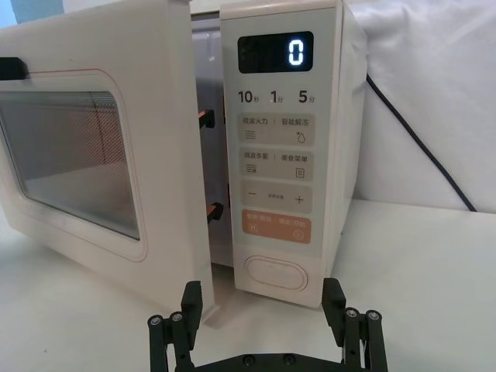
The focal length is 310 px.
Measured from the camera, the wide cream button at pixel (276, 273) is 26.5 cm away.
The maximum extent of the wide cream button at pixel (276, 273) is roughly 5.7 cm.
